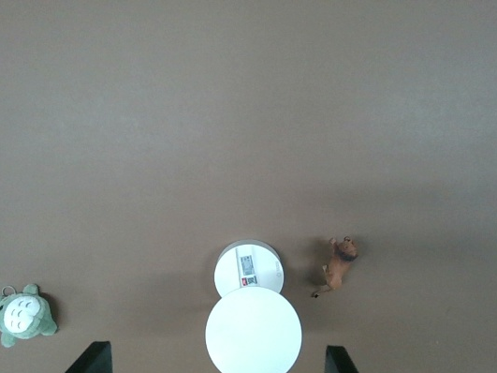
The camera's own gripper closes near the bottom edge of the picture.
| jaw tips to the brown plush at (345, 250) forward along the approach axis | 0.404 meters |
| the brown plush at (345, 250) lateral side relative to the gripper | Right |
